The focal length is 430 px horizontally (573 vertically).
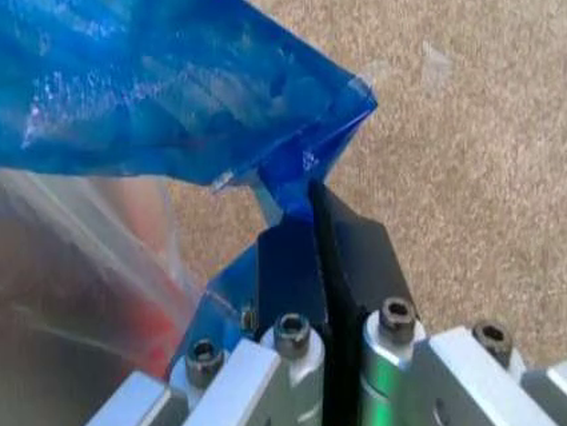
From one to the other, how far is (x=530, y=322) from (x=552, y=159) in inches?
3.66

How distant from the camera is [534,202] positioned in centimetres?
30.7

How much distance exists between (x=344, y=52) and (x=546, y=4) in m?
0.163

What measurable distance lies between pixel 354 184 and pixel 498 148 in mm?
107

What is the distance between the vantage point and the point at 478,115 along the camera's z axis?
337mm

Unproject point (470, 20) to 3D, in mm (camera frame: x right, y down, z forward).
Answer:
(156, -121, 366)

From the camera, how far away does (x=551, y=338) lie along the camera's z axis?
278mm

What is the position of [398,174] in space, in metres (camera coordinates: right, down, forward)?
(0.088, -0.022, 0.336)

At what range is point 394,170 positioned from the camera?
338mm

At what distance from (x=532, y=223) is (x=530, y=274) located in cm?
2.8

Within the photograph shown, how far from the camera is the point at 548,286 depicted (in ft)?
0.944

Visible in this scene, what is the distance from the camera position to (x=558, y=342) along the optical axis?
10.87 inches

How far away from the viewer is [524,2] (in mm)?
360

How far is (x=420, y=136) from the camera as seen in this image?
34.2cm

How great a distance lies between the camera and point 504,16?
360mm

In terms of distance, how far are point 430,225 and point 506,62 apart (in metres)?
0.122

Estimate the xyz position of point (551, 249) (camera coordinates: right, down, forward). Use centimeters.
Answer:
(17.9, 1.8, 29.4)

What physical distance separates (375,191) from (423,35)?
11.7cm
